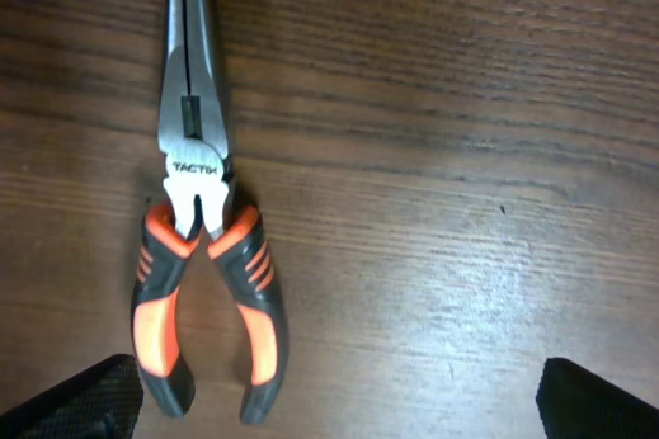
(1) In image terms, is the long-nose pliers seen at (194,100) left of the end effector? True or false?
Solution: True
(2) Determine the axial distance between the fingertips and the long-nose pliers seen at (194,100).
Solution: ~3.9 centimeters
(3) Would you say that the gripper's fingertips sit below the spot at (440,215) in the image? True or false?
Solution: True
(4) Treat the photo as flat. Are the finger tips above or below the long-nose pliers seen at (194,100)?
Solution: Below
